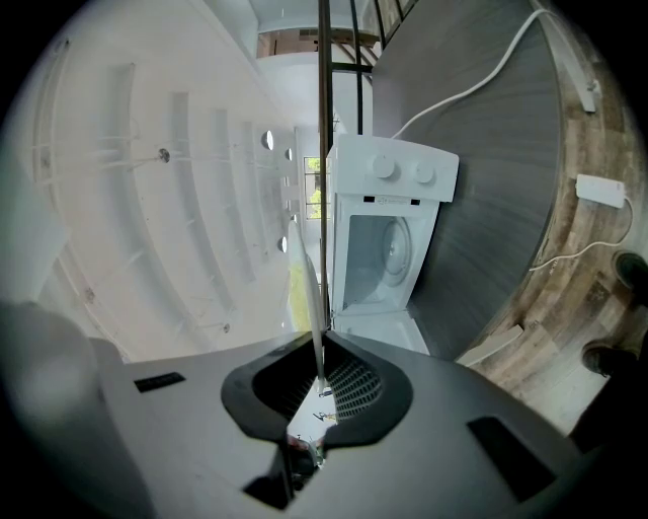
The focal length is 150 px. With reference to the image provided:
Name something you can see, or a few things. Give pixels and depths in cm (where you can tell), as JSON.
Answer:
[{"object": "plate", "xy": [304, 284]}, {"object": "microwave", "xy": [389, 242], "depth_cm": 49.2}]

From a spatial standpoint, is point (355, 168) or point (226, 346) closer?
point (355, 168)

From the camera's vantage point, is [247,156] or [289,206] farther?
[289,206]

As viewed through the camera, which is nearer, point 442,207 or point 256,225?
point 442,207

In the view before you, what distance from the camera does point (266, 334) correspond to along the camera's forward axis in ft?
12.388

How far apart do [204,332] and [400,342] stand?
413.7 centimetres

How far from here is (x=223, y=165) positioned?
3383mm

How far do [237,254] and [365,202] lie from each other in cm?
517.1

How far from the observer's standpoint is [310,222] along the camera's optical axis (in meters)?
7.923

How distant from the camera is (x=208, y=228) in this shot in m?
3.208

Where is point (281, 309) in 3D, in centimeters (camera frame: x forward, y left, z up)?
(447.2, 129.0, -157.2)

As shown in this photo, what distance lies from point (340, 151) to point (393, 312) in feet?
1.487

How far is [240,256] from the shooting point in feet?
15.536

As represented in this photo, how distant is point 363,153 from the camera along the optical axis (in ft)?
0.679

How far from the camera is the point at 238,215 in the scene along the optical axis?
4465 millimetres

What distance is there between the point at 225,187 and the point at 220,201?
0.483 m

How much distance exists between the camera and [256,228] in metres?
5.686

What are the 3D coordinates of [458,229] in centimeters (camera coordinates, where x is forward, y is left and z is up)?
(25.3, -27.8, 6.0)
